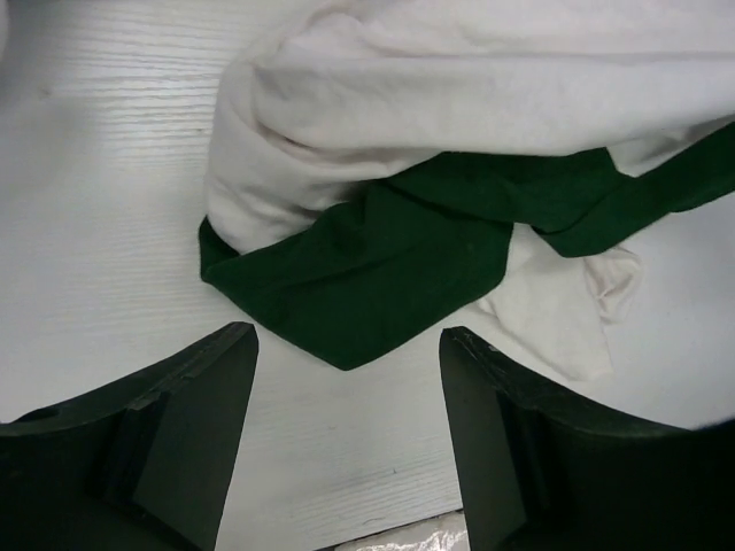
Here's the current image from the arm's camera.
Prompt: The green fabric at (x=394, y=258) is how far from the camera?
Response: Approximately 23.6 cm

Prompt: Operator question: is the green fabric at (x=394, y=258) on the right of the gripper?
Response: Yes

